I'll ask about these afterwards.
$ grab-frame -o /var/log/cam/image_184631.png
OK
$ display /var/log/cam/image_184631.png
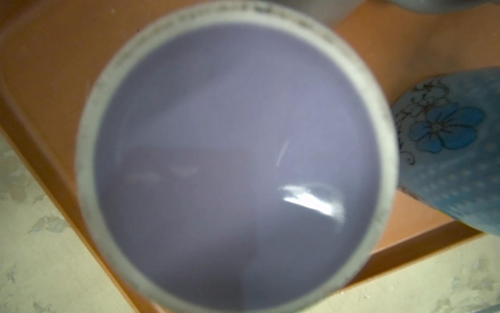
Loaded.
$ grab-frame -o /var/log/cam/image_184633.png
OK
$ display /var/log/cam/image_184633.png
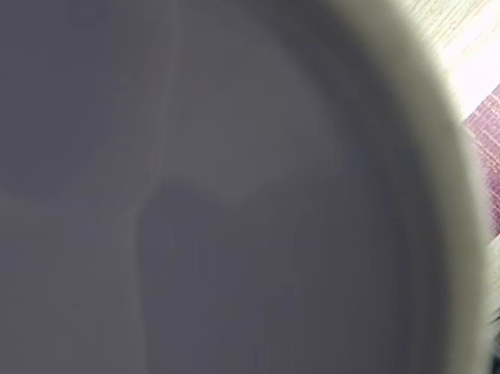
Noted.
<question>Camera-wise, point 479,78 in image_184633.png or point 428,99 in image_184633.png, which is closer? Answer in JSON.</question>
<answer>{"estimate": "point 428,99 in image_184633.png"}</answer>
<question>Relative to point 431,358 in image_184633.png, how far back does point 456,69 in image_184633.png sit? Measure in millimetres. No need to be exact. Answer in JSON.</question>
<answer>{"estimate_mm": 737}</answer>
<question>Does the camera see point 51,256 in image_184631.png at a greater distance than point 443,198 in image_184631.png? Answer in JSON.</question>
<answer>{"estimate": true}</answer>
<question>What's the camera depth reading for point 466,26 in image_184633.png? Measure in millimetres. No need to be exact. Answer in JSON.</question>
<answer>{"estimate_mm": 794}</answer>
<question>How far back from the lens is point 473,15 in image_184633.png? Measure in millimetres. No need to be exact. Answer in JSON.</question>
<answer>{"estimate_mm": 794}</answer>
